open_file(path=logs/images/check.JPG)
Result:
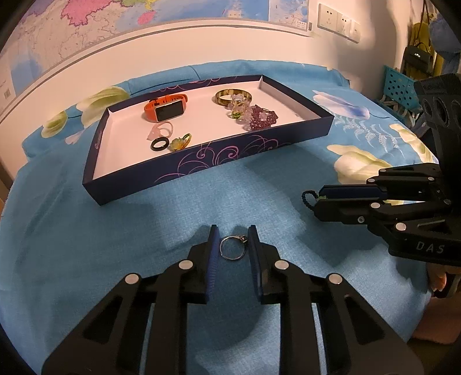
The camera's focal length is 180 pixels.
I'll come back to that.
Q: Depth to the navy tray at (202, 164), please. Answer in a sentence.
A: Measured from the camera, the navy tray at (202, 164) is 16.5 centimeters away.
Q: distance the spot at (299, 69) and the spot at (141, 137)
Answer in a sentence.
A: The spot at (299, 69) and the spot at (141, 137) are 44.8 centimeters apart.
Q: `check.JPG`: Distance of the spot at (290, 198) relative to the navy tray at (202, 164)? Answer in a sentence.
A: Going straight from the navy tray at (202, 164) to the spot at (290, 198) covers 8.6 centimeters.
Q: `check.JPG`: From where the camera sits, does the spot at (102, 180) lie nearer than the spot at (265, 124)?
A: yes
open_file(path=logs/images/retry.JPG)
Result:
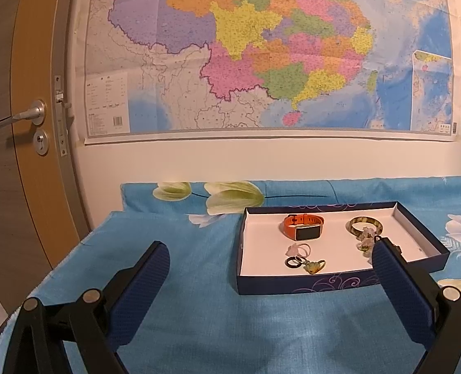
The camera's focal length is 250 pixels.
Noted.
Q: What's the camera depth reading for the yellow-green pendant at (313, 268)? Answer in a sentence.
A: The estimated depth of the yellow-green pendant at (313, 268) from the camera is 31.3 centimeters.
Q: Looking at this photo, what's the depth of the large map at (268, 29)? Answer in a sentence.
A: The camera sees the large map at (268, 29) at a depth of 42.2 centimeters.
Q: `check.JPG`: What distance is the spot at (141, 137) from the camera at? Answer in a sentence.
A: The camera is separated from the spot at (141, 137) by 20.7 centimeters.
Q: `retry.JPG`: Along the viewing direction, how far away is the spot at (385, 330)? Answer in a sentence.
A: The distance between the lens and the spot at (385, 330) is 20.1 centimeters.
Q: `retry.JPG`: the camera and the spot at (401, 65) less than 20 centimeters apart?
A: no
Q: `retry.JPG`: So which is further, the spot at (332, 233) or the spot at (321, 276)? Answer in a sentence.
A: Given the spot at (332, 233) and the spot at (321, 276), the farther one from the lens is the spot at (332, 233).
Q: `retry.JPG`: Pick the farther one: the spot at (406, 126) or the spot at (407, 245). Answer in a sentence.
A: Measured from the camera, the farther of the spot at (406, 126) and the spot at (407, 245) is the spot at (406, 126).
